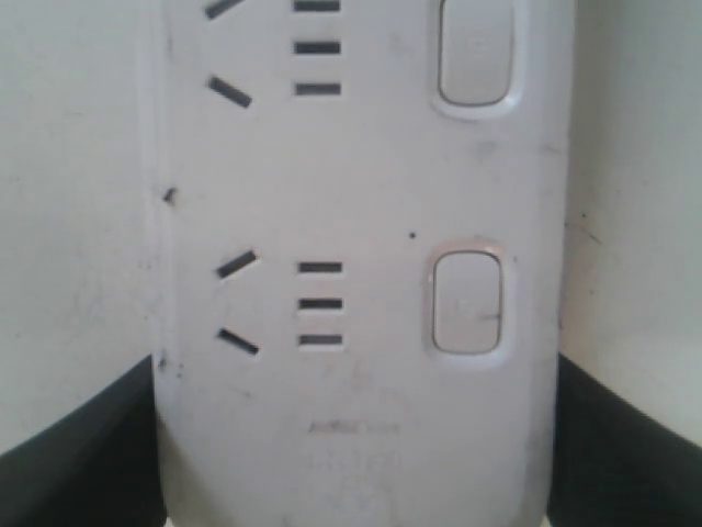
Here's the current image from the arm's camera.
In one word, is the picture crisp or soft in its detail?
Soft

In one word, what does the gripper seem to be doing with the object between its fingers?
Grasping

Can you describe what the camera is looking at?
A scuffed, pale power strip with slotted outlets and rounded rectangular switches fills the middle of the view. It lies against a light surface with some dark specks and marks. Dark gripper fingers reach in from the lower left and lower right corners.

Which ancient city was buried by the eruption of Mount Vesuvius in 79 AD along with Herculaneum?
Pompeii

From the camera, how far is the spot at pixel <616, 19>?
It's about 0.104 m away.

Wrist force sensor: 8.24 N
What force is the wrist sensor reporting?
The wrist sensor is reporting 8.24 N.

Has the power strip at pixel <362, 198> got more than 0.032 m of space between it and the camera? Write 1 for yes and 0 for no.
1

